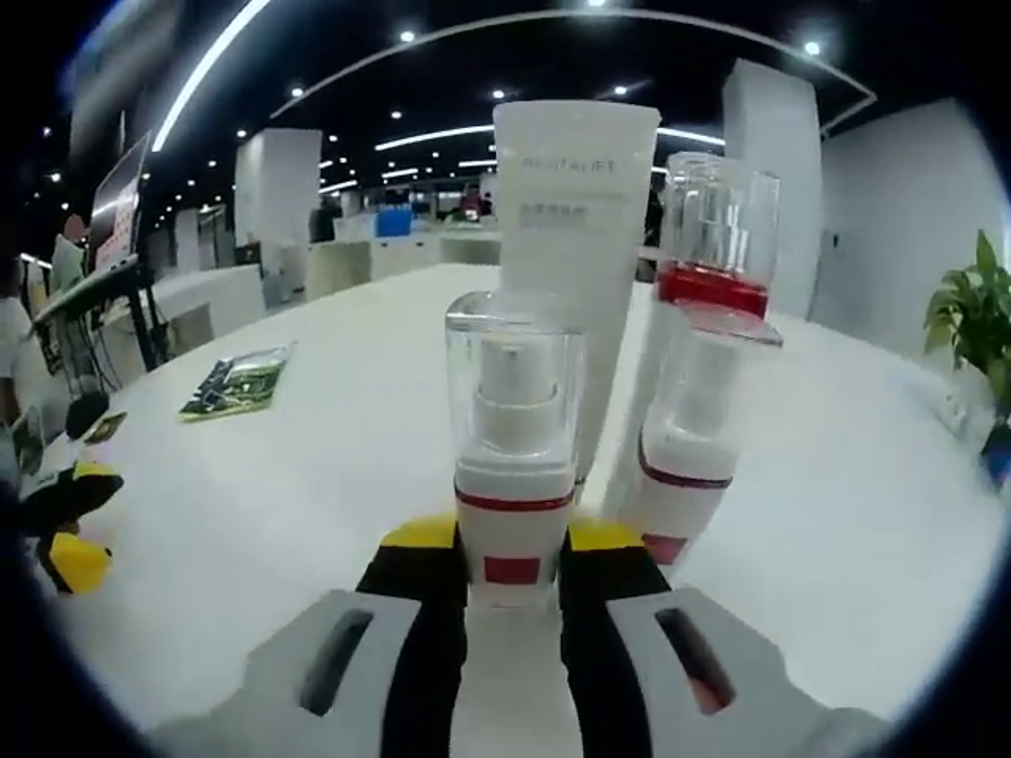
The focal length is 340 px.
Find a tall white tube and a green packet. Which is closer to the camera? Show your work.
Tall white tube: at (574, 157), depth ~ 9.2 cm
Green packet: at (240, 386), depth ~ 26.8 cm
Comparison: 9.2 < 26.8
Closer to the camera: tall white tube
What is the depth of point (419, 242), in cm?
246.3
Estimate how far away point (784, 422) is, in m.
0.267
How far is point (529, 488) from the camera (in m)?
0.078
